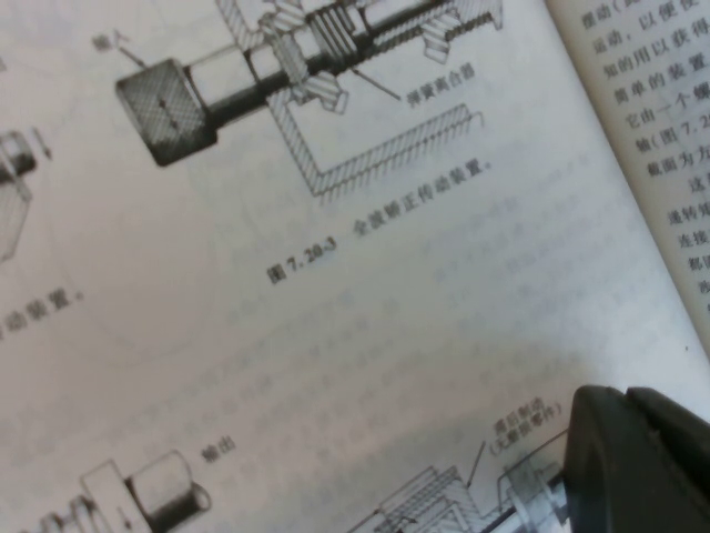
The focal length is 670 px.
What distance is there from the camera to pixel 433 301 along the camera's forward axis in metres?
0.124

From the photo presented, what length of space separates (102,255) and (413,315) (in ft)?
0.179

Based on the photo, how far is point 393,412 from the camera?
121mm

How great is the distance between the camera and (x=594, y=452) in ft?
0.317

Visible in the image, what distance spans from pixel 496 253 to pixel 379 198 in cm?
2.6

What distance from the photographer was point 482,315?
5.02 inches

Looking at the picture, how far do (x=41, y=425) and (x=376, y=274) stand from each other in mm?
60

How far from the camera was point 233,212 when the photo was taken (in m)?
0.115

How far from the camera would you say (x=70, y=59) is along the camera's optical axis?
109mm

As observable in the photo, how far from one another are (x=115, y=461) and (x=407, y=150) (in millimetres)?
73

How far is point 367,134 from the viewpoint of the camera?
0.122m

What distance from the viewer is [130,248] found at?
110mm

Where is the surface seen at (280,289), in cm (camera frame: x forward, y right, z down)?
(11.6, -1.2, 0.2)

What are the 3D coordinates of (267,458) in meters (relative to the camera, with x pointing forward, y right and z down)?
(0.114, -0.014, 0.031)

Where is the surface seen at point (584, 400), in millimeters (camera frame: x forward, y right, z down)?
(110, 38, 20)

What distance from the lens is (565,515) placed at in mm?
130

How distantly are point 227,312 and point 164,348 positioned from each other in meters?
0.012

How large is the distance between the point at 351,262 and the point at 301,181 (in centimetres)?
1.7
